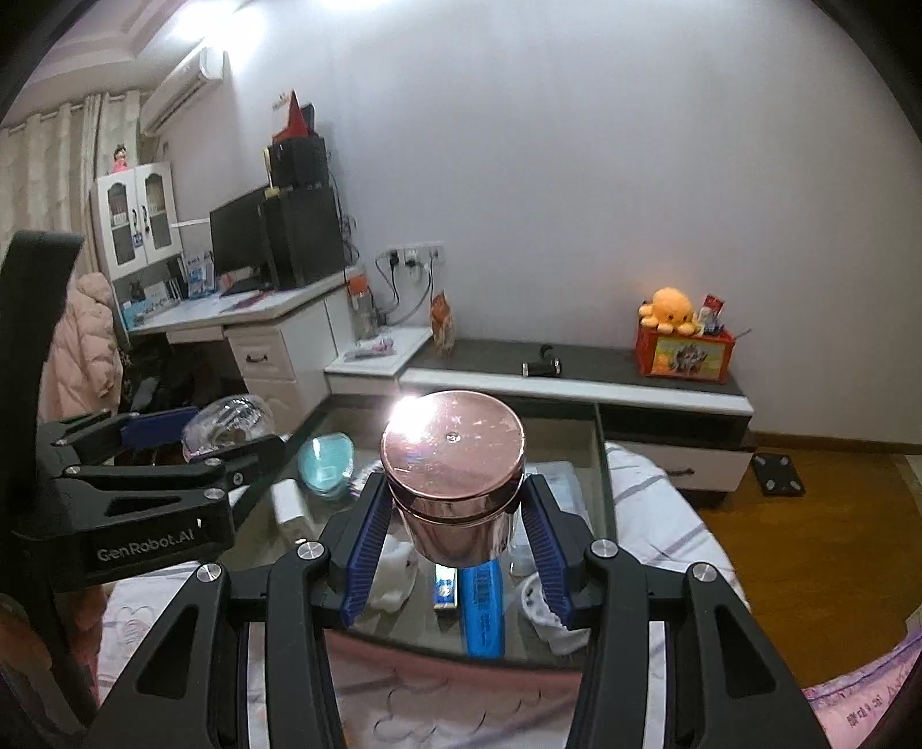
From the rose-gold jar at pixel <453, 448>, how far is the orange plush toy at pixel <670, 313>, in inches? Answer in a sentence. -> The direct distance between the rose-gold jar at pixel <453, 448> and the orange plush toy at pixel <670, 313> works out to 43.2 in.
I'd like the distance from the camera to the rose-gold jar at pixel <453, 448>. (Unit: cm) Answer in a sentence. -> The rose-gold jar at pixel <453, 448> is at a depth of 11.0 cm.
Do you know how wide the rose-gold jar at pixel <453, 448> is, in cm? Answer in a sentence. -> In reality, the rose-gold jar at pixel <453, 448> is 4.1 cm wide.
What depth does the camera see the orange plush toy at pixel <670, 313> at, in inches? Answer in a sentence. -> The camera sees the orange plush toy at pixel <670, 313> at a depth of 36.8 in.
